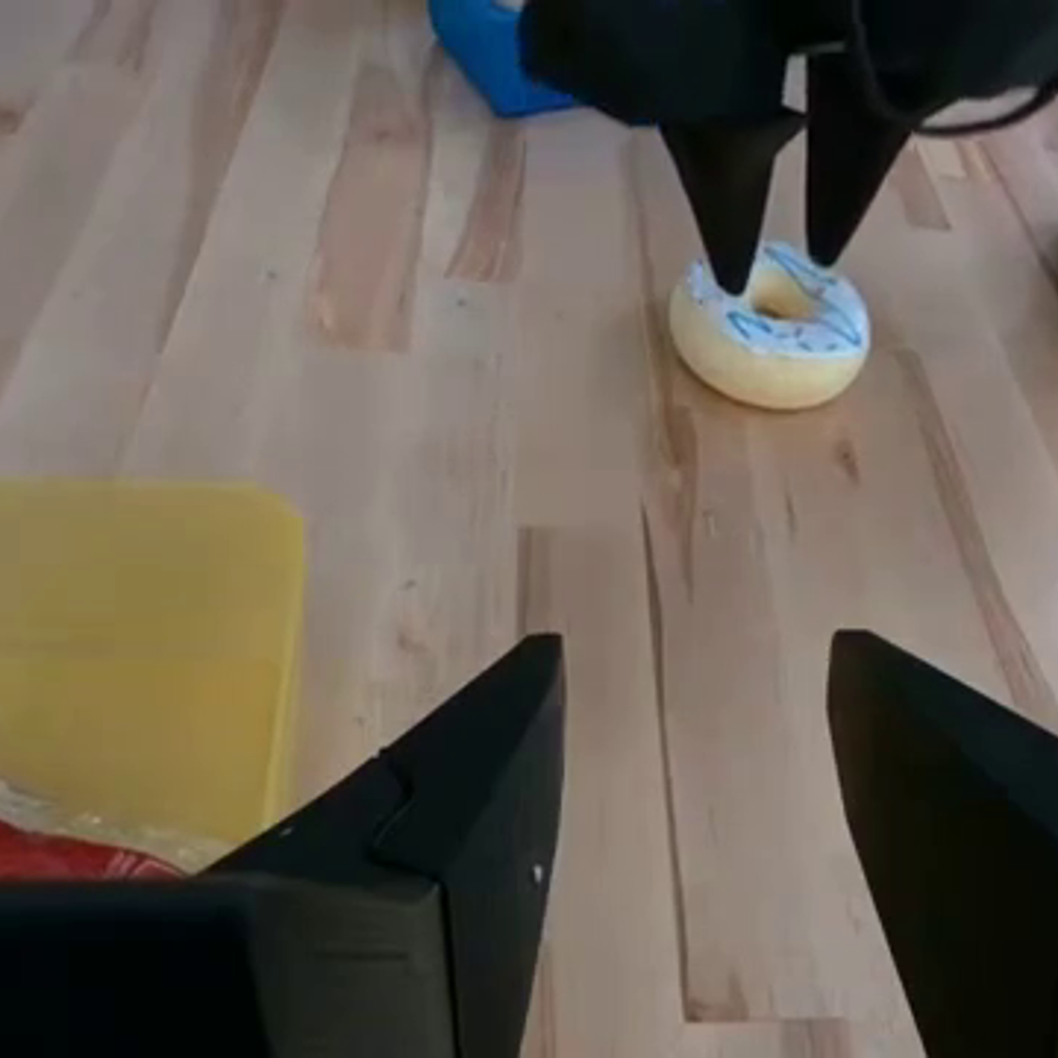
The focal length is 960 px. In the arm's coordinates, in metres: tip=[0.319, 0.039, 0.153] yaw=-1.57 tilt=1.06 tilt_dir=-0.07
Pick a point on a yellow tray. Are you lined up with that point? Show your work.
Yellow tray: at (54, 618)
Spot straight below the gripper: (587, 1024)
Error right in the image ≈ -0.151 m
Error up in the image ≈ 0.090 m
Image right, in the arm's axes = (cos(yaw), sin(yaw)) = (cos(-1.57), sin(-1.57)) = (0.001, -1.000)
Image up, in the arm's axes = (-sin(yaw), cos(yaw)) = (1.000, 0.001)
Move = error right × image right + error up × image up = -0.151 × (0.001, -1.000) + 0.090 × (1.000, 0.001) = (0.090, 0.151) m
New position = tip + move = (0.319, 0.039) + (0.090, 0.151) = (0.409, 0.190) m
Length of the move = √(0.090² + 0.151²) = 0.176 m
Lined up (within 0.02 m)? 0.176 ≥ 0.02, so no
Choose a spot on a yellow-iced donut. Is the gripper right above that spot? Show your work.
Yellow-iced donut: at (771, 342)
Spot straight below the gripper: (587, 1024)
Error right in the image ≈ 0.061 m
Error up in the image ≈ 0.230 m
Image right, in the arm's axes = (cos(yaw), sin(yaw)) = (cos(-1.57), sin(-1.57)) = (0.001, -1.000)
Image up, in the arm's axes = (-sin(yaw), cos(yaw)) = (1.000, 0.001)
Move = error right × image right + error up × image up = 0.061 × (0.001, -1.000) + 0.230 × (1.000, 0.001) = (0.230, -0.061) m
New position = tip + move = (0.319, 0.039) + (0.230, -0.061) = (0.549, -0.022) m
Length of the move = √(0.230² + (-0.061)²) = 0.238 m
Lined up (within 0.02 m)? 0.238 ≥ 0.02, so no
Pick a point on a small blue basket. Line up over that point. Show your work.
Small blue basket: at (498, 74)
Spot straight below the gripper: (587, 1024)
Error right in the image ≈ -0.059 m
Error up in the image ≈ 0.416 m
Image right, in the arm's axes = (cos(yaw), sin(yaw)) = (cos(-1.57), sin(-1.57)) = (0.001, -1.000)
Image up, in the arm's axes = (-sin(yaw), cos(yaw)) = (1.000, 0.001)
Move = error right × image right + error up × image up = -0.059 × (0.001, -1.000) + 0.416 × (1.000, 0.001) = (0.416, 0.059) m
New position = tip + move = (0.319, 0.039) + (0.416, 0.059) = (0.735, 0.098) m
Length of the move = √(0.416² + 0.059²) = 0.420 m
Lined up to begin with (within 0.02 m)? 0.420 ≥ 0.02, so no
